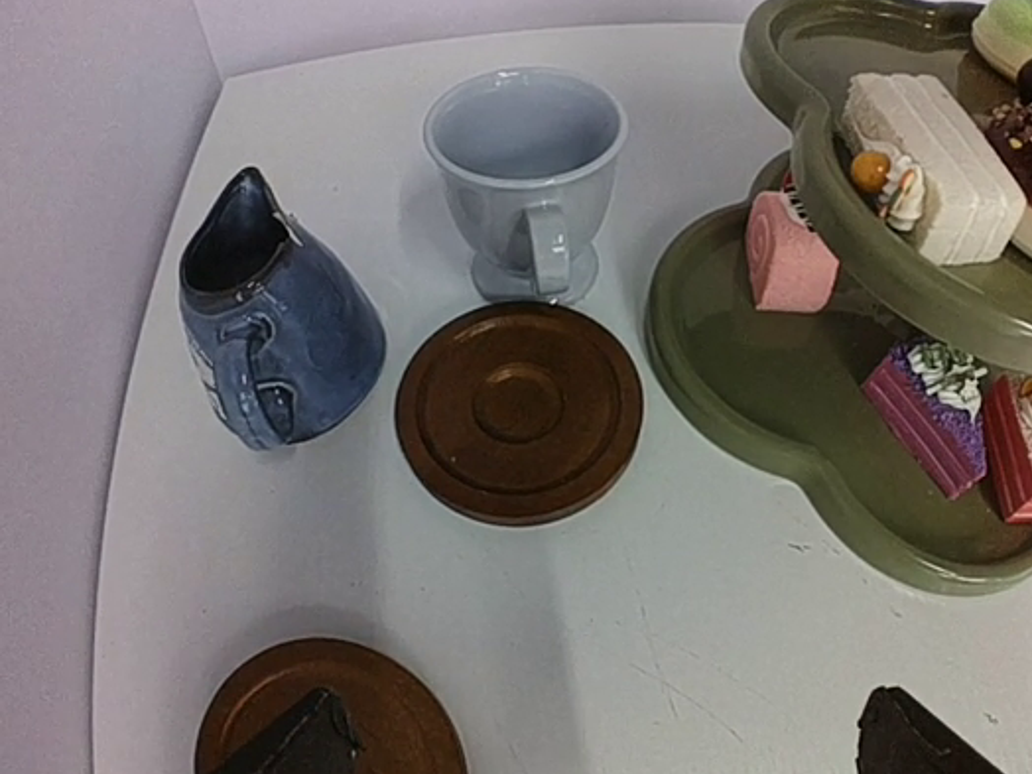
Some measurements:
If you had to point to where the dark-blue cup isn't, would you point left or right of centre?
Right.
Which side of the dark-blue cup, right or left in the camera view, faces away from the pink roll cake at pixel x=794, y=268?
Left.
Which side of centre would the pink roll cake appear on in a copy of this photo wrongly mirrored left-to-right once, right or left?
Left.
